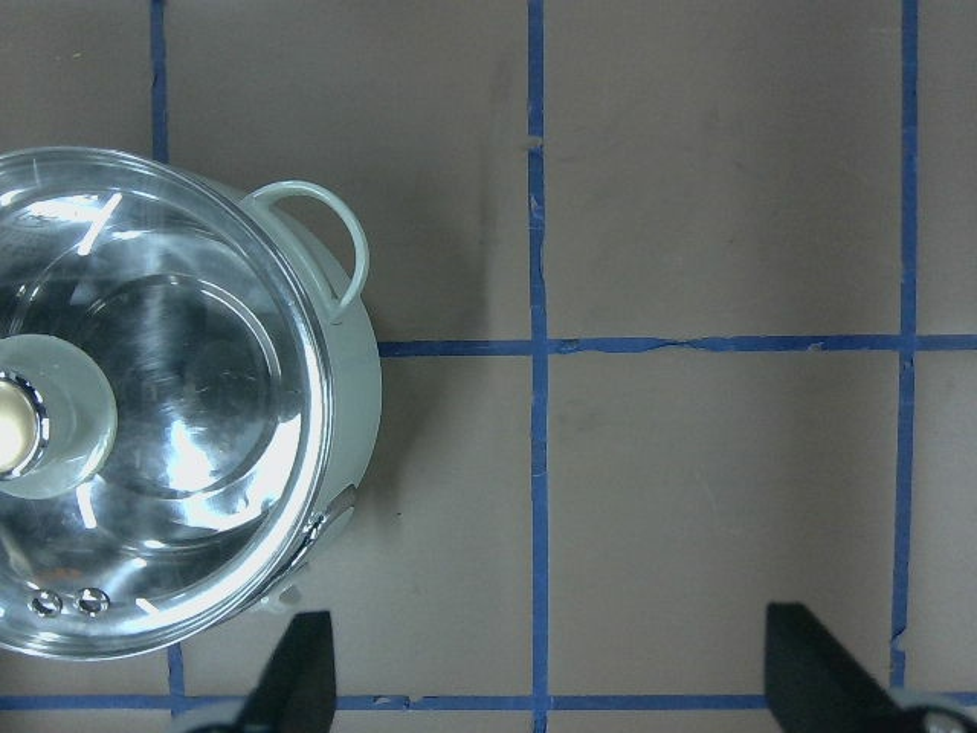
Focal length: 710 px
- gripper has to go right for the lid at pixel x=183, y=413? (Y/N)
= N
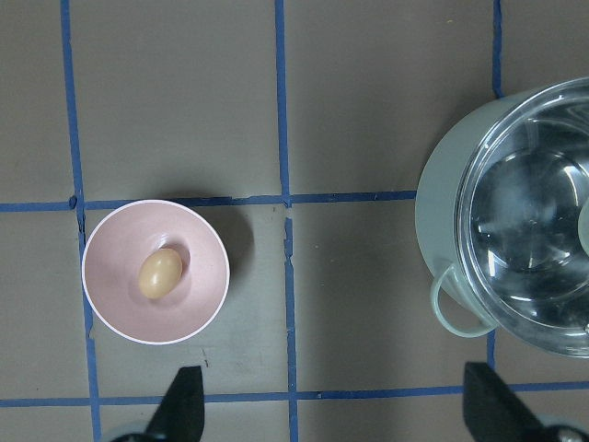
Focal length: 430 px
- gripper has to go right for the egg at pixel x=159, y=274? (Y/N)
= N
